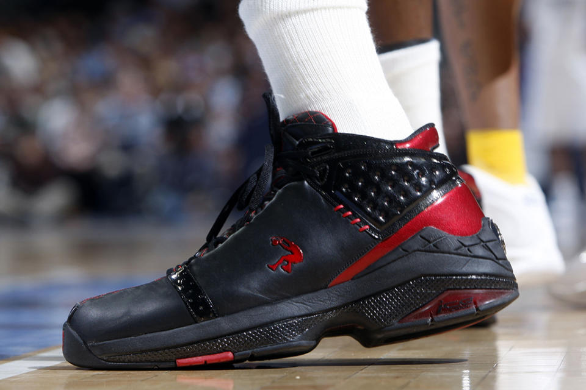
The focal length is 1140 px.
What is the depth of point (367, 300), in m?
0.95
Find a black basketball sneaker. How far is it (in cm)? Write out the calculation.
Location: (313, 258)
Edge pixels: (63, 343), (478, 206)
Size in pixels = √((478 - 63)² + (343 - 206)²) = 437 px
Actual size ≈ 36.9 cm
Depth = focal length × actual size / size in pixels = 1140 × 36.9 / 437 = 96.3 cm
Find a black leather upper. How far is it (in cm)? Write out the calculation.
Location: (292, 219)
Edge pixels: (90, 341), (432, 152)
Size in pixels = √((432 - 90)² + (341 - 152)²) = 391 px
Actual size ≈ 33.0 cm
Depth = focal length × actual size / size in pixels = 1140 × 33.0 / 391 = 96.2 cm
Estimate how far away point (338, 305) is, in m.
0.96
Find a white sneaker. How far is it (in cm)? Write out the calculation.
Location: (522, 226)
Edge pixels: (470, 165), (552, 280)
Size in pixels = √((552 - 470)² + (280 - 165)²) = 141 px
Actual size ≈ 15.7 cm
Depth = focal length × actual size / size in pixels = 1140 × 15.7 / 141 = 126.9 cm
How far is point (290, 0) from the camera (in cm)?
98.8
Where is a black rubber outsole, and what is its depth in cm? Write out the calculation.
Location: (334, 321)
Edge pixels: (69, 361), (517, 294)
Size in pixels = √((517 - 69)² + (361 - 294)²) = 453 px
Actual size ≈ 38.1 cm
Depth = focal length × actual size / size in pixels = 1140 × 38.1 / 453 = 95.9 cm
